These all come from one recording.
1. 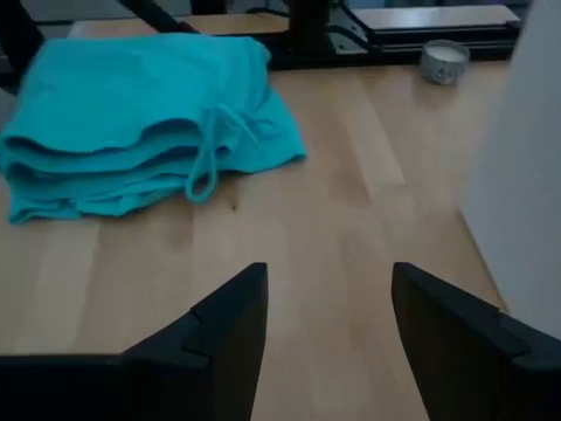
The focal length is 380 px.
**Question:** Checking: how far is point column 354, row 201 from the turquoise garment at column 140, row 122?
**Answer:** roughly 21.5 centimetres

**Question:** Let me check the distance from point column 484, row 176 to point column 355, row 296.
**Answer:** Straight line: 14.8 centimetres.

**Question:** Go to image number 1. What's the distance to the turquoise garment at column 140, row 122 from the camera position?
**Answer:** Estimated at 34.8 centimetres.

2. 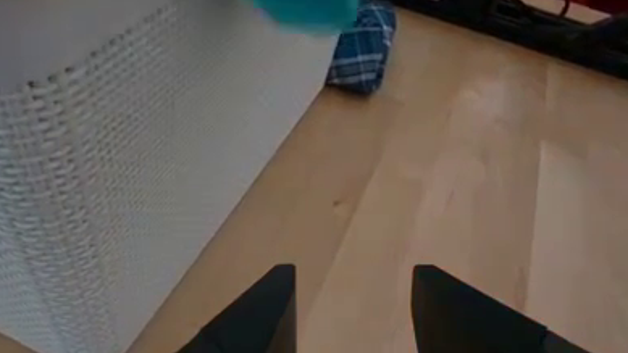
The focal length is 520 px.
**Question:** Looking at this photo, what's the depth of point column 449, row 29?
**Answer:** I'd estimate 63.0 centimetres.

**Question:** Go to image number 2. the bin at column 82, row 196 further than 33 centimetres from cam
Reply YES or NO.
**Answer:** NO

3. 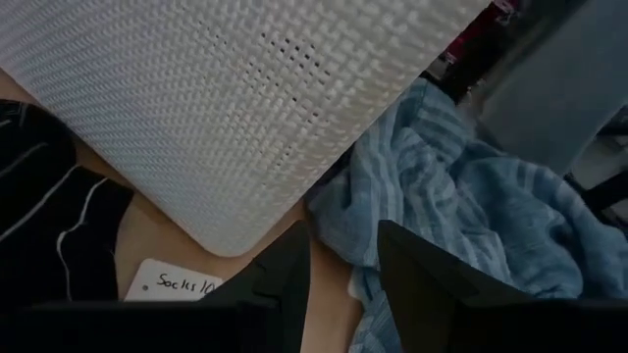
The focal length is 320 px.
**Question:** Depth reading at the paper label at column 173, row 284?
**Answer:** Depth: 18.4 centimetres.

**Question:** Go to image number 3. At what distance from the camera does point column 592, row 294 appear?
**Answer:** 30.3 centimetres.

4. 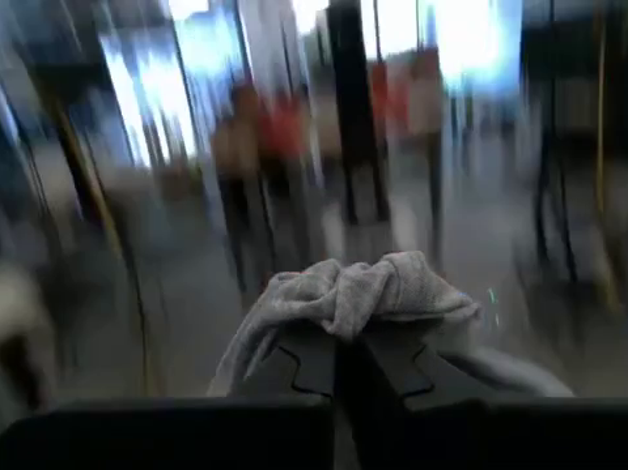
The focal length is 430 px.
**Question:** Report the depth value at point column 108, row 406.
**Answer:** 3.4 centimetres or so.

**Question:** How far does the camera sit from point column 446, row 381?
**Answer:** 6.2 centimetres or so.

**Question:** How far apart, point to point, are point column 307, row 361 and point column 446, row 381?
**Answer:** ~2.2 centimetres

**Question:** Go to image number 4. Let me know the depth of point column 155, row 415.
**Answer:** About 3.4 centimetres from the camera.

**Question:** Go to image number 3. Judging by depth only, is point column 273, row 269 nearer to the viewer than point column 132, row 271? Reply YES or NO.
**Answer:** YES

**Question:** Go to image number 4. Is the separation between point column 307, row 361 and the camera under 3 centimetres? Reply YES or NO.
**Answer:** NO

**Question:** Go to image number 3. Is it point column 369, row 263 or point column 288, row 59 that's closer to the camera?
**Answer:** Point column 288, row 59, it seems.

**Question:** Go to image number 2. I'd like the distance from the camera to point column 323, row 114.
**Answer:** Depth: 46.5 centimetres.

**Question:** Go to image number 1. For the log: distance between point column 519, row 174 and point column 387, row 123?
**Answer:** Close to 21.4 centimetres.

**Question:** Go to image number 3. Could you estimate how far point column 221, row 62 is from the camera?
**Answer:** Roughly 11.4 centimetres from the viewpoint.

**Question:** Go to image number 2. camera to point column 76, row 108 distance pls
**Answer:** 15.5 centimetres or so.

